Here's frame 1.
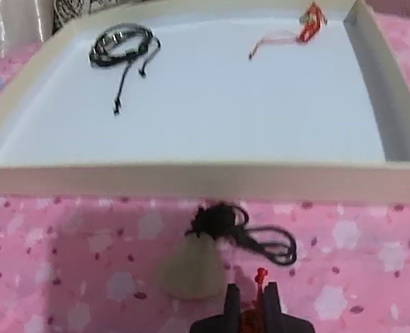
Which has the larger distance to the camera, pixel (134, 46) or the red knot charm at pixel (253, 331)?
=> pixel (134, 46)
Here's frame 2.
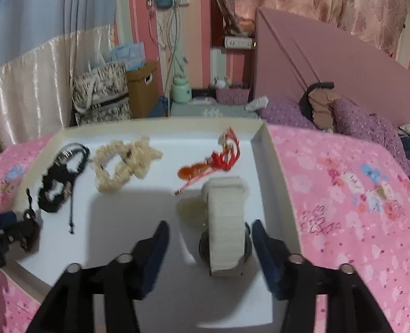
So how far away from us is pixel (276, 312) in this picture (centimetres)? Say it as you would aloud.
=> ten centimetres
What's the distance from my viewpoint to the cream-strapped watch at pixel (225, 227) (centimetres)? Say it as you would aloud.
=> ten centimetres
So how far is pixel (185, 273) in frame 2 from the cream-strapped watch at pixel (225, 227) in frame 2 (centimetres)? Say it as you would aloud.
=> seven centimetres
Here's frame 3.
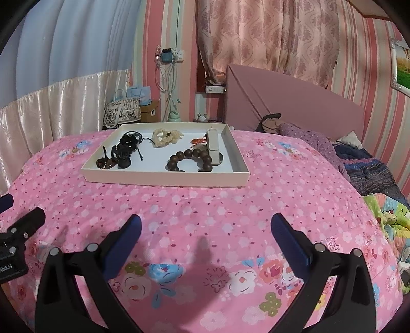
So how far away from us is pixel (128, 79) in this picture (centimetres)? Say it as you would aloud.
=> one hundred five centimetres
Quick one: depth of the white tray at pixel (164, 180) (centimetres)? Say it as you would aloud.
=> twenty-seven centimetres
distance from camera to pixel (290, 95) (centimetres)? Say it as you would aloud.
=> one hundred twelve centimetres
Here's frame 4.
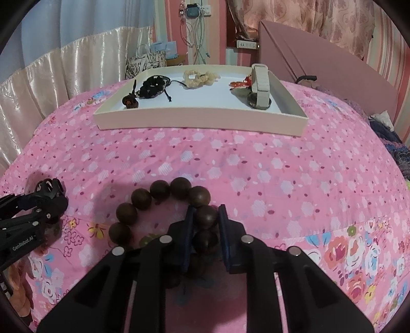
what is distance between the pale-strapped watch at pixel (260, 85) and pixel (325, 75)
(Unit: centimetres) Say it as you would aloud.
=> one hundred twenty-one centimetres
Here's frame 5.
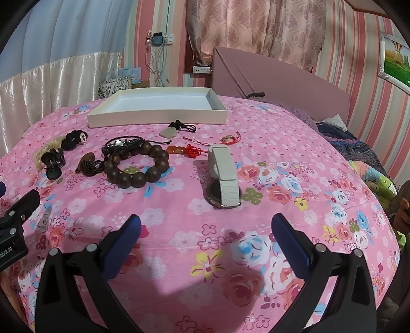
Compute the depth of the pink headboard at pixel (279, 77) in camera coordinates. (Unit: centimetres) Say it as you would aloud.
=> one hundred eighteen centimetres
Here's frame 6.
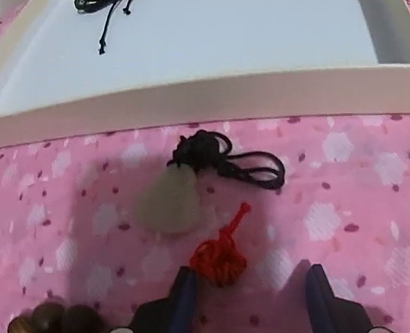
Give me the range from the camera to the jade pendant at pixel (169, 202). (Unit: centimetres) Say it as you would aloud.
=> fifteen centimetres
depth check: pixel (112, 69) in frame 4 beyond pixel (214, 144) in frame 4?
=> yes
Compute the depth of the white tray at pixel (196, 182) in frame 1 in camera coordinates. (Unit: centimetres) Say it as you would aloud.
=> seventeen centimetres
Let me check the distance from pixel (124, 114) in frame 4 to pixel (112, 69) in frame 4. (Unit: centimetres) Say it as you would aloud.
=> sixty-two centimetres
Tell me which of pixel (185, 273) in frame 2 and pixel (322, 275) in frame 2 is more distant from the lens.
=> pixel (185, 273) in frame 2
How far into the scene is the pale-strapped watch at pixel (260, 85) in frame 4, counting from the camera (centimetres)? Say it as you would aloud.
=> twenty-one centimetres
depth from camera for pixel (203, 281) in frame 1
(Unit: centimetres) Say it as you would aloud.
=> fifteen centimetres
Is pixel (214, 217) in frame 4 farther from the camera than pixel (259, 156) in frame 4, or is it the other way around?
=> pixel (259, 156) in frame 4
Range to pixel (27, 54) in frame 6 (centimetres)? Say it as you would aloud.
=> thirty centimetres
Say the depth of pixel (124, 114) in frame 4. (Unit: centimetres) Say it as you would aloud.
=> twenty centimetres
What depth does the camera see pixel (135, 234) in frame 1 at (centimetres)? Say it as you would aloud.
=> eighteen centimetres
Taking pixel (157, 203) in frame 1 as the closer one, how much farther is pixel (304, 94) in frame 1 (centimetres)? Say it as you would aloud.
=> four centimetres
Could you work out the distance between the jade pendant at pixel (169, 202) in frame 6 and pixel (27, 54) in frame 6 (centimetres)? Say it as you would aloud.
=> twenty-five centimetres
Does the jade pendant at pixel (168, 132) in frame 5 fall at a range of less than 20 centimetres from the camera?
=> no
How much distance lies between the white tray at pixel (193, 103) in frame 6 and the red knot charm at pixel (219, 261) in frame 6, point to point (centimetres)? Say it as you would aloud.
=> eight centimetres
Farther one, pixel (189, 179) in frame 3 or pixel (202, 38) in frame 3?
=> pixel (202, 38) in frame 3
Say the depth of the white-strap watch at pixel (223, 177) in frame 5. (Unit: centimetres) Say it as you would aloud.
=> seventeen centimetres
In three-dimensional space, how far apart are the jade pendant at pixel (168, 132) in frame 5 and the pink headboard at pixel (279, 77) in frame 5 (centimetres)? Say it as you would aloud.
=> one hundred forty-one centimetres
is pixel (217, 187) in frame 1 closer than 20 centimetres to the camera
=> yes
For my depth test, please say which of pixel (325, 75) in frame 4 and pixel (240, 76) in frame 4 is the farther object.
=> pixel (325, 75) in frame 4
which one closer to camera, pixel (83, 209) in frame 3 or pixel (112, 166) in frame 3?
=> pixel (83, 209) in frame 3
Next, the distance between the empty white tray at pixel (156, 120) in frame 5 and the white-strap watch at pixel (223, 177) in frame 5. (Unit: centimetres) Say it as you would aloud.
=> twenty-three centimetres
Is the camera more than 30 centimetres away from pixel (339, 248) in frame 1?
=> no
